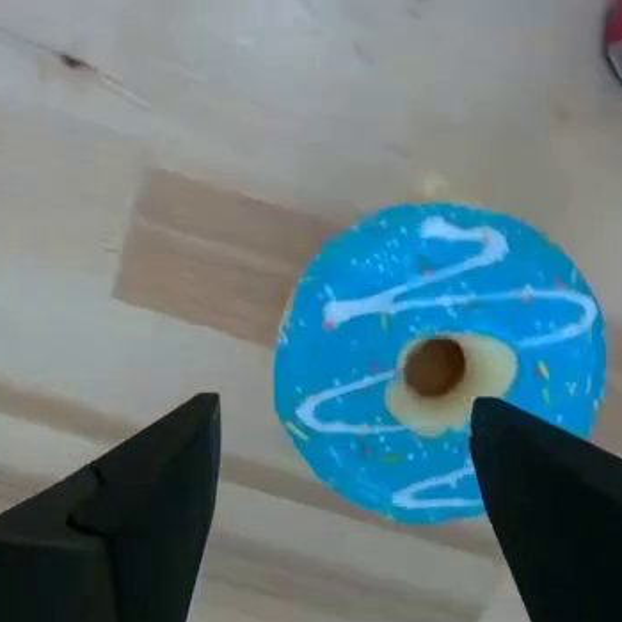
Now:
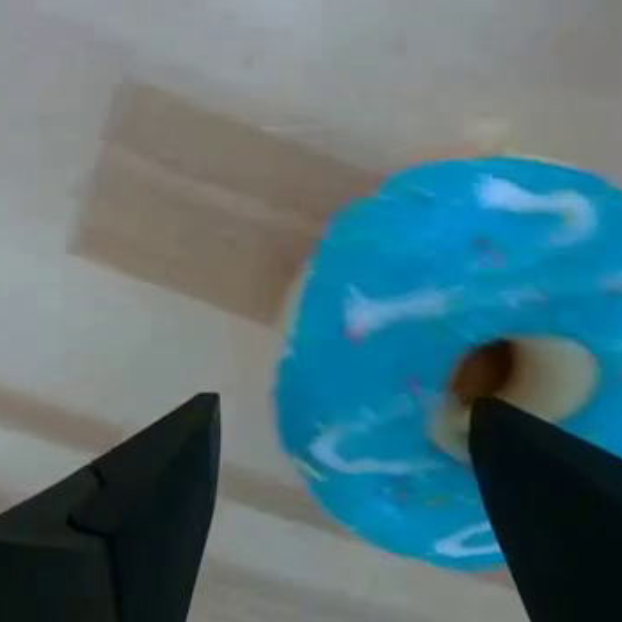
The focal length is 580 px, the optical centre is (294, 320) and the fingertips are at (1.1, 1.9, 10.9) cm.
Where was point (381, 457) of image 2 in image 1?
[348, 421]
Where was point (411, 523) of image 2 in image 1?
[372, 476]
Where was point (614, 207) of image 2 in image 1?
[520, 237]
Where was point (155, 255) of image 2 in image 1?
[176, 295]
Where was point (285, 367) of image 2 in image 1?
[279, 354]
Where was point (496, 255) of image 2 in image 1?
[434, 271]
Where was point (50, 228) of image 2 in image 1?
[96, 279]
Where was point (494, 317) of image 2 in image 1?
[434, 318]
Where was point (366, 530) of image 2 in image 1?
[338, 483]
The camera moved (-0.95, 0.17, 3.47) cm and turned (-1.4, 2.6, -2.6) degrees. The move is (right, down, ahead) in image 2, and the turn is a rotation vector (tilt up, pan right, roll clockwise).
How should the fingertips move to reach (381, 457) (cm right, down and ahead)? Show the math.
Same point in image 1: (348, 421)
Lens distortion: small
Corrected for the turn = (348, 421) rotated by (1.4, -2.6, 2.6) degrees = (317, 408)
Parallax in x = 317 − 381 = -64 px
Pixels from centre = 317 − 294 = 23 px
Depth = (focal length × move right − pixels from centre × move ahead) ÷ parallax = (580 × (-0.95) − 23 × 3.47) ÷ (-64) = (-551 − 79.81) ÷ (-64) = -630.81 ÷ (-64) = 9.9 cm
Right of the camera = (x − centre x) × depth ÷ focal length = (381 − 294) × 9.9 ÷ 580 = 1.5 cm
Down from the camera = (y − centre y) × depth ÷ focal length = (457 − 320) × 9.9 ÷ 580 = 2.3 cm
Offset = (right, down, depth) − fingertips = (1.5, 2.3, 9.9) − (1.1, 1.9, 10.9) = (0.4, 0.4, -1.0) cm
Between the fingers? yes
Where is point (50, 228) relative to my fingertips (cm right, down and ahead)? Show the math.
Same point in image 1: (96, 279)
Lens distortion: small
Corrected for the turn = (96, 279) rotated by (1.4, -2.6, 2.6) degrees = (68, 254)
Parallax in y = 254 − 228 = 26 px
Pixels from centre = 254 − 320 = -66 px
Depth = (focal length × move down − pixels from centre × move ahead) ÷ parallax = (580 × 0.17 − (-66) × 3.47) ÷ 26 = (98.6 − (-229.02)) ÷ 26 = 327.62 ÷ 26 = 12.6 cm
Right of the camera = (x − centre x) × depth ÷ focal length = (50 − 294) × 12.6 ÷ 580 = -5.3 cm
Down from the camera = (y − centre y) × depth ÷ focal length = (228 − 320) × 12.6 ÷ 580 = -2.0 cm
Offset = (right, down, depth) − fingertips = (-5.3, -2.0, 12.6) − (1.1, 1.9, 10.9) = (-6.4, -3.9, 1.7) cm
Between the fingers? no
